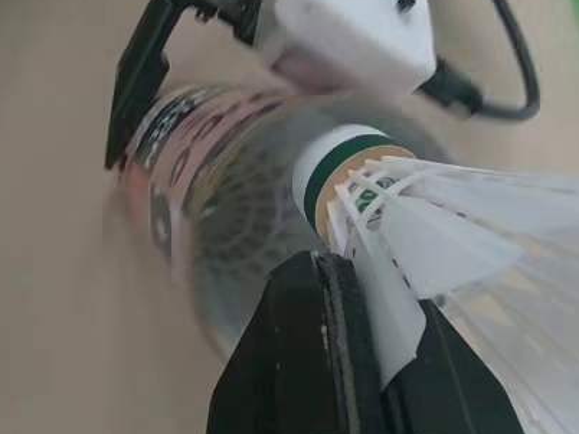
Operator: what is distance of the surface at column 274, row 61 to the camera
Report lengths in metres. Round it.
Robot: about 0.15 metres
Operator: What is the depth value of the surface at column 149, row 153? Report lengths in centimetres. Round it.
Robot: about 19 centimetres
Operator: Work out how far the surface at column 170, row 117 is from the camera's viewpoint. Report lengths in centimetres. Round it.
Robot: about 18 centimetres
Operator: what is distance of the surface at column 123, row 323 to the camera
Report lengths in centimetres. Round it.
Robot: about 23 centimetres
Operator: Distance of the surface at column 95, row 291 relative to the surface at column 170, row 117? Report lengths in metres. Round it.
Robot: about 0.09 metres
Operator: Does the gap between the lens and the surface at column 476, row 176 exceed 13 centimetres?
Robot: no
